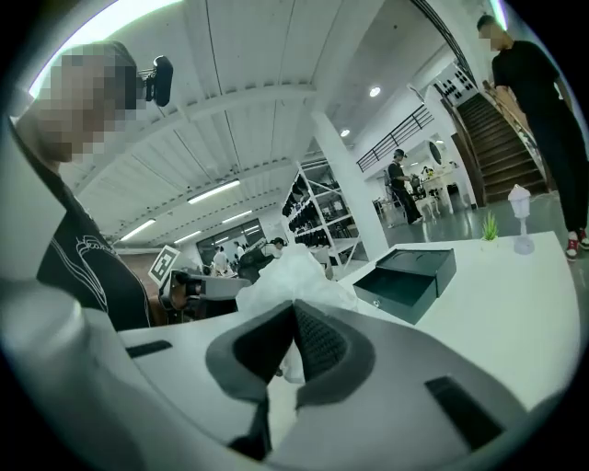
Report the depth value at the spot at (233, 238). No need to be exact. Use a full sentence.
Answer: Measured from the camera, the spot at (233, 238) is 482 centimeters away.
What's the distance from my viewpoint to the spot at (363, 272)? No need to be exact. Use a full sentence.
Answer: As far as I can tell, the spot at (363, 272) is 63 centimeters from the camera.
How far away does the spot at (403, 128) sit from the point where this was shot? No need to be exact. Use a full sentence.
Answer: From where the picture was taken, the spot at (403, 128) is about 415 centimeters away.
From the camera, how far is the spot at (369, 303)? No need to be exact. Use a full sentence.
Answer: From where the picture was taken, the spot at (369, 303) is about 38 centimeters away.
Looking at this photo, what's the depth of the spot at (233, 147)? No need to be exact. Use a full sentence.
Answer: The spot at (233, 147) is at a depth of 209 centimeters.
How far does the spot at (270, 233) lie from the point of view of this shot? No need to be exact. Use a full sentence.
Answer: Relative to the camera, the spot at (270, 233) sits at a depth of 503 centimeters.
